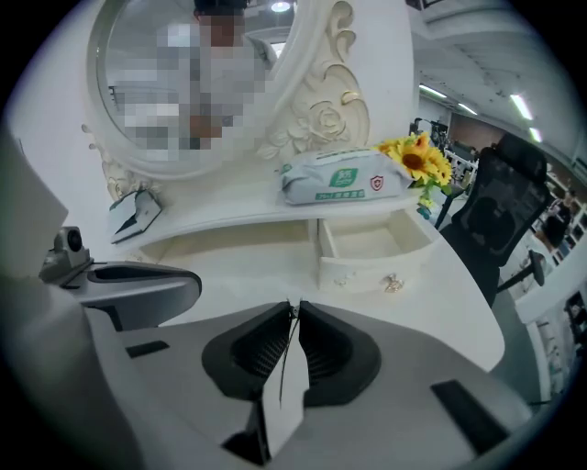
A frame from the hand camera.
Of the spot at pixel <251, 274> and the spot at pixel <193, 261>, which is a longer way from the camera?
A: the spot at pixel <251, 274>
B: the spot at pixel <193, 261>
B
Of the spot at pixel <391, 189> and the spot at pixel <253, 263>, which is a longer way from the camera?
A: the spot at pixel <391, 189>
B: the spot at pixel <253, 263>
B
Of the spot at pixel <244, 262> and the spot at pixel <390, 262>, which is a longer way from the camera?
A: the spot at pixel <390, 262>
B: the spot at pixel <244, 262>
B
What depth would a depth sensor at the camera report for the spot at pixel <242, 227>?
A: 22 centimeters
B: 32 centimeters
B
